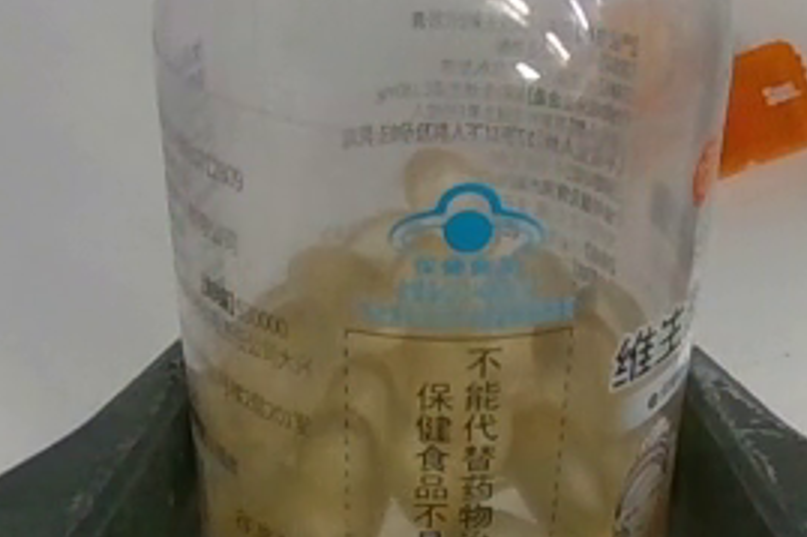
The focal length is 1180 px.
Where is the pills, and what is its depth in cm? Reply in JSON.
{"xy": [409, 529], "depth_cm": 10.4}
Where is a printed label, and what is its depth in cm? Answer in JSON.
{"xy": [469, 364], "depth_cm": 9.7}
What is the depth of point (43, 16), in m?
0.511
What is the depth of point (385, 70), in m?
0.087
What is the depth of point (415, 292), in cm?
9.3
